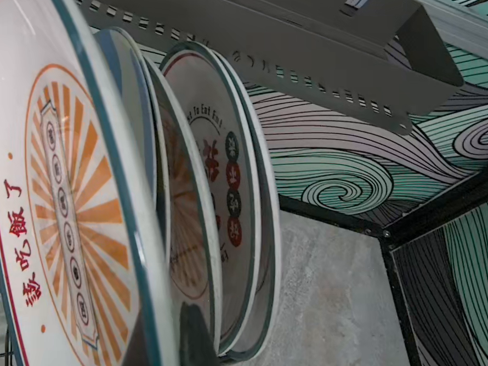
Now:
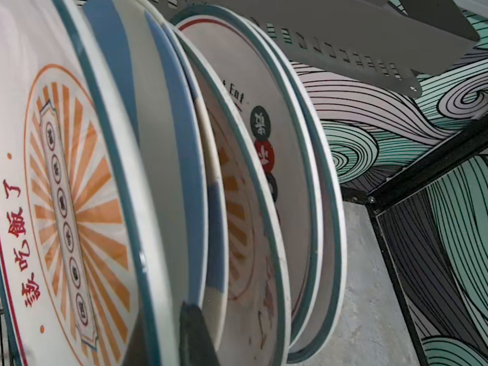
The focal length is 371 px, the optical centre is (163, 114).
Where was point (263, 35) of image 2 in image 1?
[232, 73]
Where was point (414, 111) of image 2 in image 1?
[429, 147]
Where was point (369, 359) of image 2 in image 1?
out of view
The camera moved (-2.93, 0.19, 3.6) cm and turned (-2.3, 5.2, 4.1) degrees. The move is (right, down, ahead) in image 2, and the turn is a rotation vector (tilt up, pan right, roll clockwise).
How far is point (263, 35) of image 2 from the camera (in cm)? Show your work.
Same point in image 1: (232, 73)
Lens distortion: small, but non-square pixels can throw off triangulation
Depth ~ 16.8 cm
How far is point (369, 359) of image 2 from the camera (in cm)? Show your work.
Same point in image 1: out of view, so can't triangulate
Depth ~ 54.0 cm
